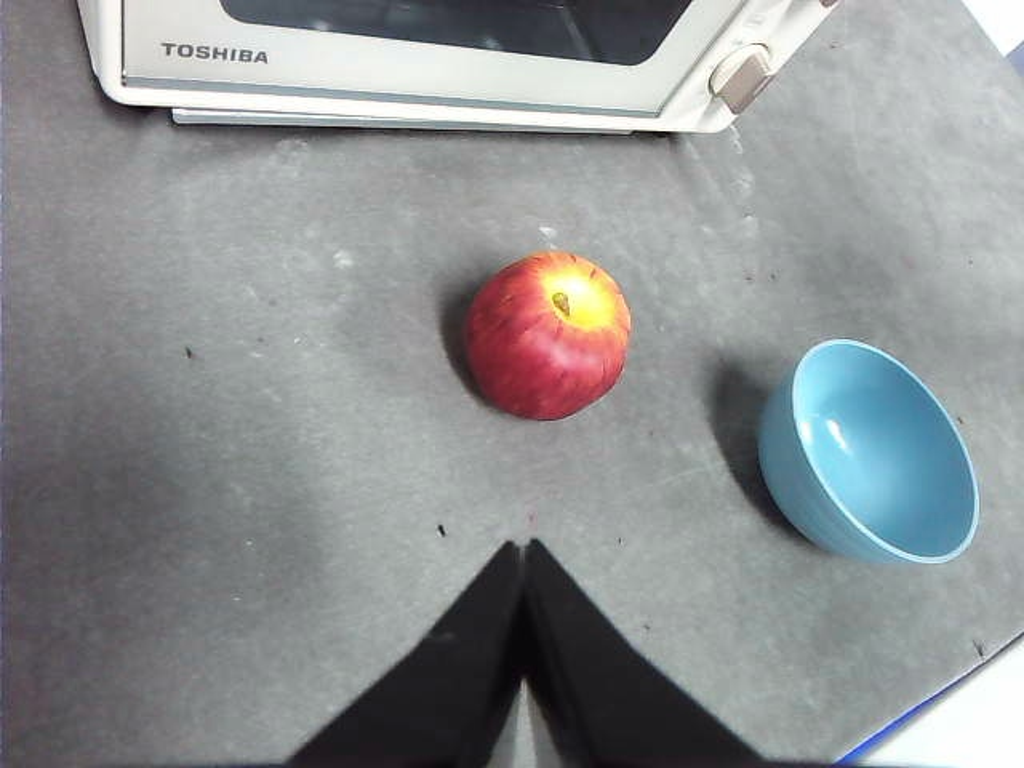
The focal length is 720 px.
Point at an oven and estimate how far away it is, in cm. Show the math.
Pixel: (434, 71)
Edges: (92, 67), (781, 67)
Span in the image = 781 − 92 = 689 px
Physical span ≈ 35.8 cm
Distance = focal length × physical span ÷ span in the image = 720 × 35.8 ÷ 689 = 37.4 cm
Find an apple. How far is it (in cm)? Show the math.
Pixel: (549, 336)
Edges: (472, 374), (622, 299)
Span in the image = √((622 − 472)² + (374 − 299)²) = 168 px
Physical span ≈ 7.5 cm
Distance = focal length × physical span ÷ span in the image = 720 × 7.5 ÷ 168 = 32.1 cm
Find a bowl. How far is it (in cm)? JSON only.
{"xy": [869, 450], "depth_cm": 42.5}
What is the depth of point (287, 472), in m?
0.290
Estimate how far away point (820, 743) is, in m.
0.340
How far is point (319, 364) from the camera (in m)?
0.318
